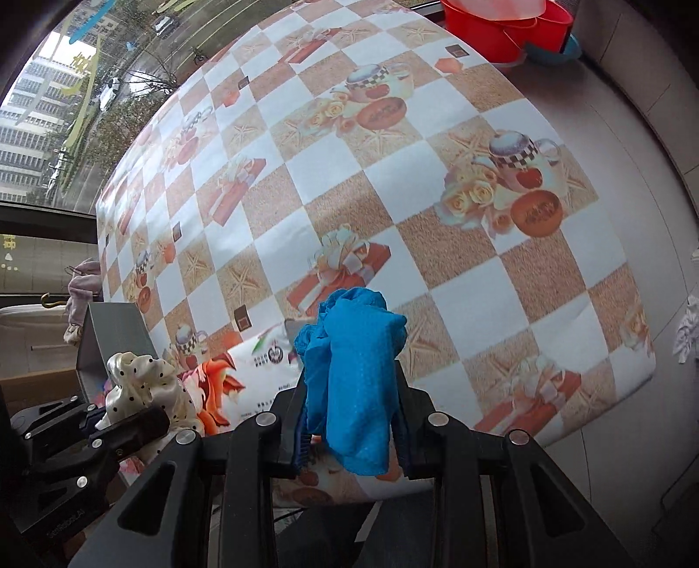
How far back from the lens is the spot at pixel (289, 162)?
9.9 in
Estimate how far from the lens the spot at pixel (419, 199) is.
8.4 in
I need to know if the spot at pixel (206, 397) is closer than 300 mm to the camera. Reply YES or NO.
YES
